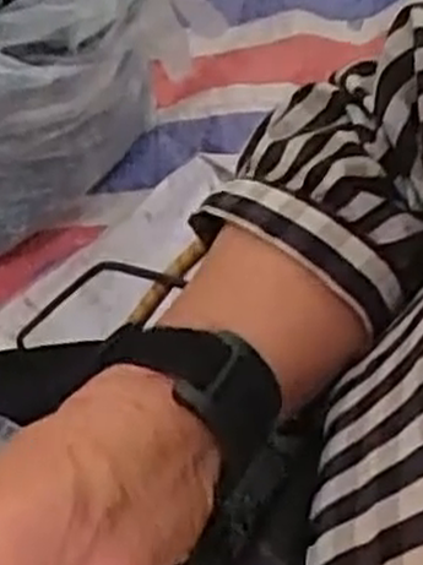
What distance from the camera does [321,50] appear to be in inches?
41.67

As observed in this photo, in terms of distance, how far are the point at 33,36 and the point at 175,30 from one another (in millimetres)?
135

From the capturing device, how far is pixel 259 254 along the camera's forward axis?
0.334 metres

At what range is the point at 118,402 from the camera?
28.0cm

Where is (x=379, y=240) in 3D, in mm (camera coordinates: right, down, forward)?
(59, -15, 332)

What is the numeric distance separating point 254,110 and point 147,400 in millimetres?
748

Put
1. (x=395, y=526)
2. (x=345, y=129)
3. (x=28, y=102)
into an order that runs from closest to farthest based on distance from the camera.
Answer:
1. (x=395, y=526)
2. (x=345, y=129)
3. (x=28, y=102)

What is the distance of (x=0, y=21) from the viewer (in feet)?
2.392

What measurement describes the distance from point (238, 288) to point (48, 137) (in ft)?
1.777

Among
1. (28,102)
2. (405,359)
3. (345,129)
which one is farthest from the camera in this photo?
(28,102)

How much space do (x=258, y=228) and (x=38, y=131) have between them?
52.0 cm

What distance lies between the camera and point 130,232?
94.0 centimetres

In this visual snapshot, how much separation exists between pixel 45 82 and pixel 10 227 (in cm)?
16.5

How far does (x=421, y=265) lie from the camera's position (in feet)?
1.086

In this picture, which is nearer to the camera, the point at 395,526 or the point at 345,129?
the point at 395,526

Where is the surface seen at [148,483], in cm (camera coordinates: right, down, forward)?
(-1.8, 5.7, 27.1)

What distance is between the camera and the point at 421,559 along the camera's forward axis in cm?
24.6

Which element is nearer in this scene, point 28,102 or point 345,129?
point 345,129

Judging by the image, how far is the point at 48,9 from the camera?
0.728 metres

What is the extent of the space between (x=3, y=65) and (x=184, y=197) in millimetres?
246

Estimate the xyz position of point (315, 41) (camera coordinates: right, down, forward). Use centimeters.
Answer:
(11.7, -27.2, 106.6)

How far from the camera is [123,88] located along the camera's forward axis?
0.854 m
